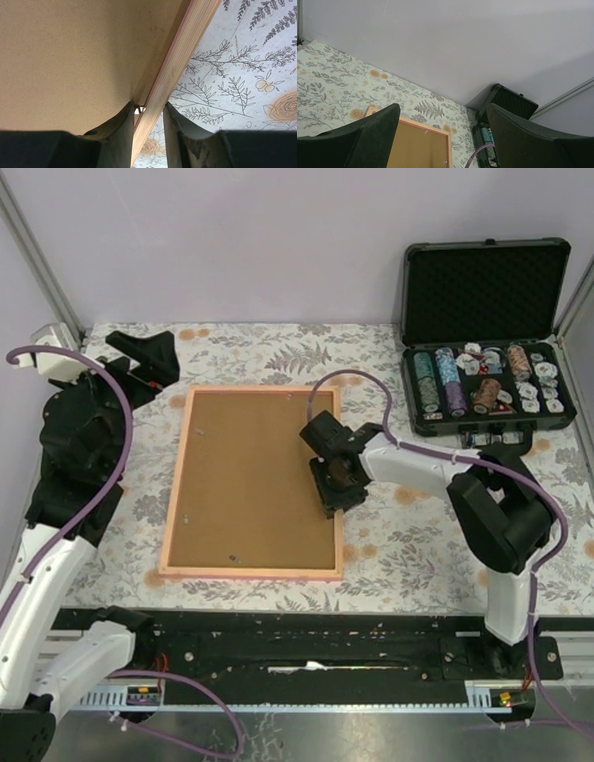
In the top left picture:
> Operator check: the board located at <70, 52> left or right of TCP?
left
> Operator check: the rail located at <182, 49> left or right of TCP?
right
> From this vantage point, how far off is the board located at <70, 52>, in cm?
13.0
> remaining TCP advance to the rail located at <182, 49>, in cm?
1.2
